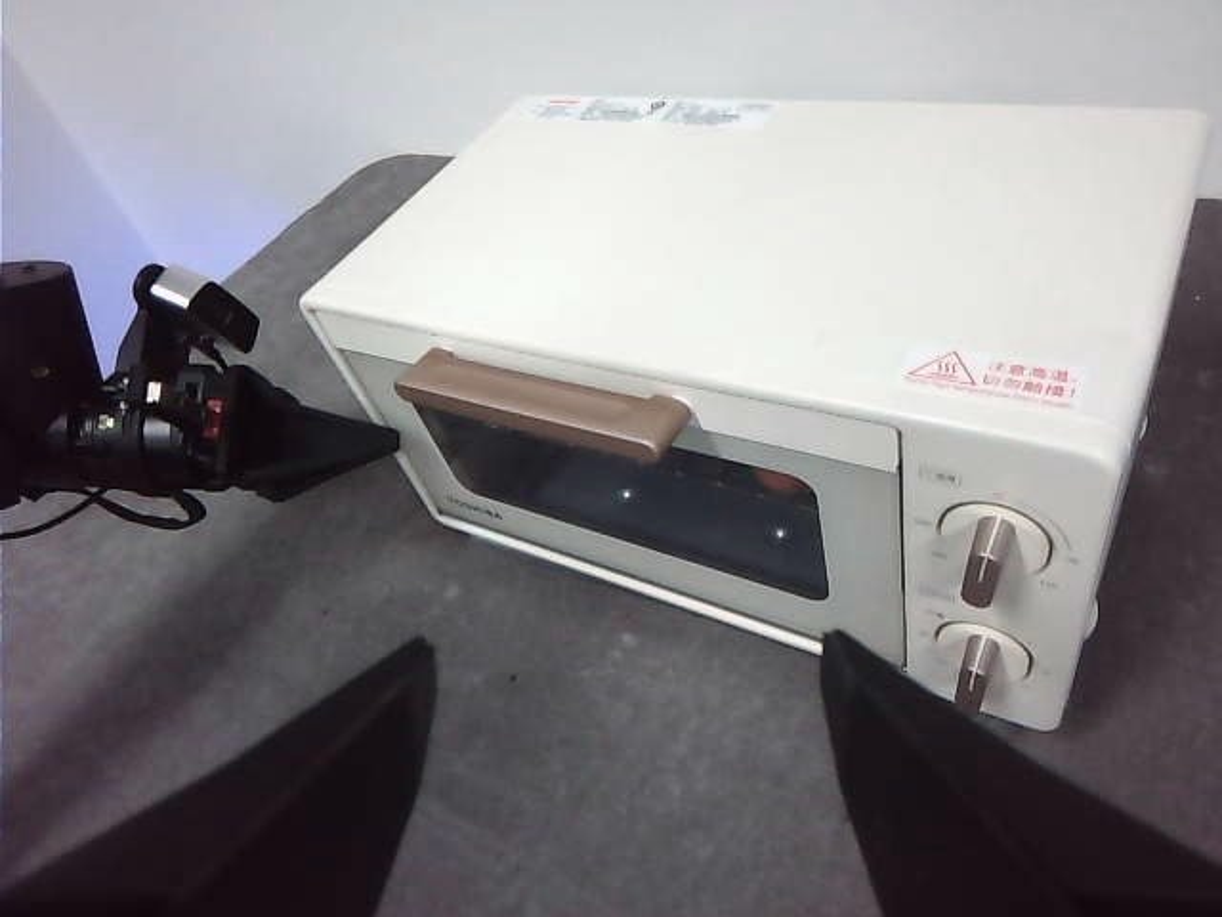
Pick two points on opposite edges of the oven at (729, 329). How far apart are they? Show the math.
Real span ≈ 26.7 cm
Edge pixels: (664, 601), (785, 103)
Apparent span = √((785 - 664)² + (601 - 103)²) = 512 px
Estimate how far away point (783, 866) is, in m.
0.387
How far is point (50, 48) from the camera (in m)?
1.086
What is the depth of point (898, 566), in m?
0.342
